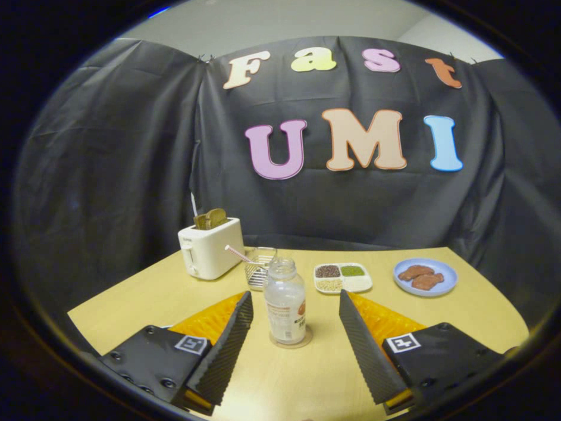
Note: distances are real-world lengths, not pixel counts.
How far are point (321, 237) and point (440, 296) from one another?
0.605m

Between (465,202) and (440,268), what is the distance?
0.411m

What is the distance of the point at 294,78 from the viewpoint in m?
0.784

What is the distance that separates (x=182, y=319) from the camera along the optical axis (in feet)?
1.123

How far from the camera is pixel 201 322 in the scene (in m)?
0.090

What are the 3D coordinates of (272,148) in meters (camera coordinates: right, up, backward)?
(-0.042, 0.338, -0.890)

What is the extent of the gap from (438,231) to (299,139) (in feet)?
2.520

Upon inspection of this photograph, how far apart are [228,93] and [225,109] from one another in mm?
134

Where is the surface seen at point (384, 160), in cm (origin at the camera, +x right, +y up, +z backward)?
(42.1, 24.4, -70.3)

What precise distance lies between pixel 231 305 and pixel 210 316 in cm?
2.0

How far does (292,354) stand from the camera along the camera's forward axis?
24.8 centimetres

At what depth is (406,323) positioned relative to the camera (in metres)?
0.074

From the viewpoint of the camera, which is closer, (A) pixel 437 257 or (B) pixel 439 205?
(A) pixel 437 257

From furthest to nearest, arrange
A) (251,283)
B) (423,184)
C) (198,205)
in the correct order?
1. (198,205)
2. (423,184)
3. (251,283)

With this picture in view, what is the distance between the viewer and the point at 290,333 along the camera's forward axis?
0.255m

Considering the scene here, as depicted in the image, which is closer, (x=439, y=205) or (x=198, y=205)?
(x=439, y=205)

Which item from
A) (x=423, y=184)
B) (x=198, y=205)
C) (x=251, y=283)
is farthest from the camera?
(x=198, y=205)

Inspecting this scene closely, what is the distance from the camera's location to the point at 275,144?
2.891 ft

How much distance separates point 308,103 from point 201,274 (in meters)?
0.906

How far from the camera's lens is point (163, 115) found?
0.833 m

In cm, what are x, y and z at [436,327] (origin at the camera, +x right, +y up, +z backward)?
(7.4, -6.6, -5.4)

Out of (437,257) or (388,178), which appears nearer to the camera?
(437,257)

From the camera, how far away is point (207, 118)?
99.7 centimetres
